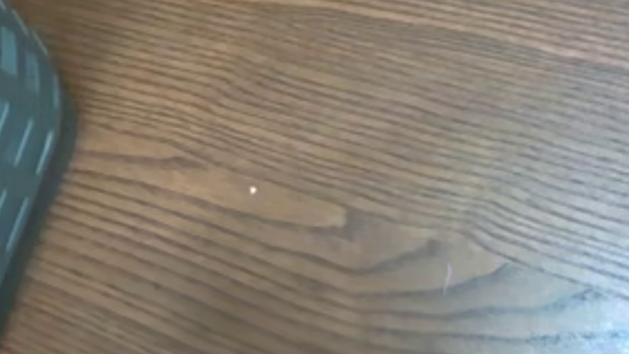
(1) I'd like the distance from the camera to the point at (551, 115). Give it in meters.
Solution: 0.332 meters.
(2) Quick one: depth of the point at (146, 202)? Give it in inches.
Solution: 13.6 inches.
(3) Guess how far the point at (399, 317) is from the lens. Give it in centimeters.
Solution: 32.2 centimeters.
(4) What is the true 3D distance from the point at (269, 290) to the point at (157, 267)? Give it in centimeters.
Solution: 5.5 centimeters.
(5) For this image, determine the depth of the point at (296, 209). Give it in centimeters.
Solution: 33.7 centimeters.
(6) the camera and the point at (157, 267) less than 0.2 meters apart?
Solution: No.
